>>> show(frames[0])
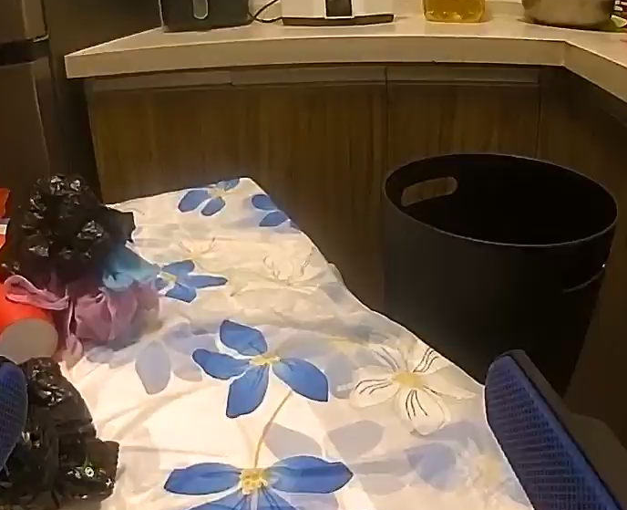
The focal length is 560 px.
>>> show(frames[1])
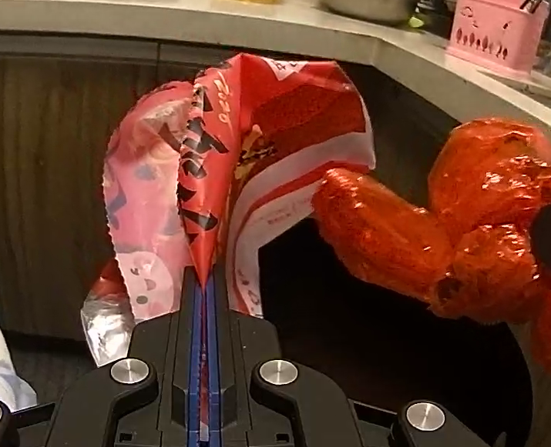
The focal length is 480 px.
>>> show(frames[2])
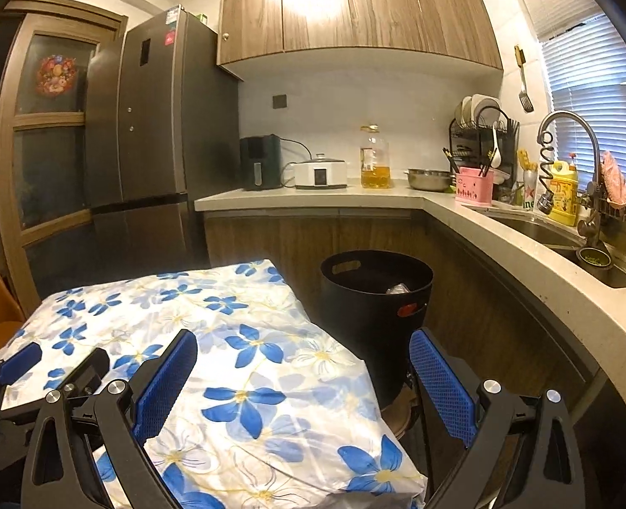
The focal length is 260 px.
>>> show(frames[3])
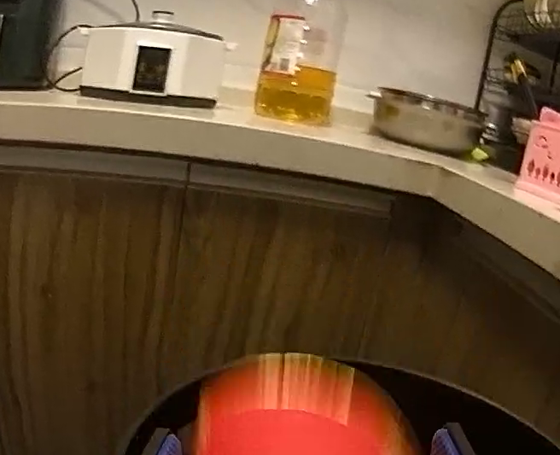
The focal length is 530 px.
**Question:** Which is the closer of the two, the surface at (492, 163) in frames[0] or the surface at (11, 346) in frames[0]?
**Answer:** The surface at (11, 346) in frames[0]

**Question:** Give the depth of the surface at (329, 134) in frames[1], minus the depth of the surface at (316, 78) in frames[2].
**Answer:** -114.3 cm

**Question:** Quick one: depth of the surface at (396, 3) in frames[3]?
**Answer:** 118.5 cm

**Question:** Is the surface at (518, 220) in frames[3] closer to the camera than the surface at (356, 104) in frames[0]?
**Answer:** Yes

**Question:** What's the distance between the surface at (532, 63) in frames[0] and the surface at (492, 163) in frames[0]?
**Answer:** 47.9 cm

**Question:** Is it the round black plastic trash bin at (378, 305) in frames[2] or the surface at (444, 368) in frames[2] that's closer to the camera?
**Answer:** The surface at (444, 368) in frames[2]

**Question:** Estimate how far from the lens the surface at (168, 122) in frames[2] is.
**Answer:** 84.6 cm

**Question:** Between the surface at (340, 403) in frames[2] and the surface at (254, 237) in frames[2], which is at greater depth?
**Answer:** The surface at (254, 237) in frames[2]

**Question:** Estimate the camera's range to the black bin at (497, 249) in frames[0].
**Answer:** 40.0 cm

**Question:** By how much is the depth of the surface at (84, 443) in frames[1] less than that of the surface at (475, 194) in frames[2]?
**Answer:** 74.0 cm

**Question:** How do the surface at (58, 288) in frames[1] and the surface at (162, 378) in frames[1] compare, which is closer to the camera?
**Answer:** The surface at (162, 378) in frames[1]

